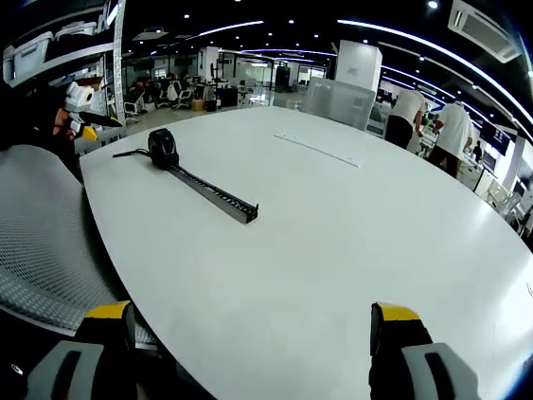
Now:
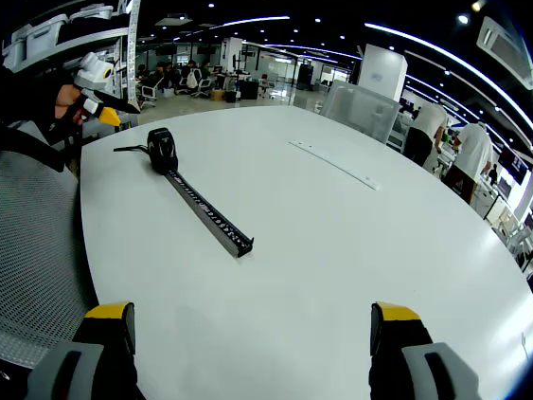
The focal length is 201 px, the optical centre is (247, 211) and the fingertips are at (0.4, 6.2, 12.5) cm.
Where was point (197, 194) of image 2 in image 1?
[201, 180]
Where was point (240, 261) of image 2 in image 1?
[248, 226]
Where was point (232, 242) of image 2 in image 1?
[240, 211]
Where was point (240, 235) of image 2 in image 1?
[246, 205]
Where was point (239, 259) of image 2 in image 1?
[247, 224]
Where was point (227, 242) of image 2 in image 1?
[235, 212]
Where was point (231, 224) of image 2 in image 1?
[236, 198]
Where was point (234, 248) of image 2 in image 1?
[242, 216]
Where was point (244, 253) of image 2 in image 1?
[251, 219]
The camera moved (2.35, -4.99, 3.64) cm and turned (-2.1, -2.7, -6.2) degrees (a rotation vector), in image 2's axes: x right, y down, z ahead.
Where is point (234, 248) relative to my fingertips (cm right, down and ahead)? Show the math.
In image 1: (242, 216)
Lens distortion: small
With the camera's turn undone = (242, 216) rotated by (2.1, 2.7, 6.2) degrees = (251, 209)
Shift in y = 209 − 248 = -39 px
Pixels from centre = 209 − 211 = -2 px
Depth = (focal length × move down − pixels from centre × move ahead) / shift = (201 × (-4.99) − (-2) × 3.64) / (-39) = (-1002.99 − (-7.28)) / (-39) = -995.71 / (-39) = 25.5 cm
Right of the camera = (x − centre x) × depth / focal length = (234 − 247) × 25.5 / 201 = -1.6 cm
Down from the camera = (y − centre y) × depth / focal length = (248 − 211) × 25.5 / 201 = 4.7 cm
From the fingertips = (right, down, depth) − fingertips = (-1.6, 4.7, 25.5) − (0.4, 6.2, 12.5) = (-2.0, -1.5, 13.0) cm
If I closed now, would that point be between the fingertips? no
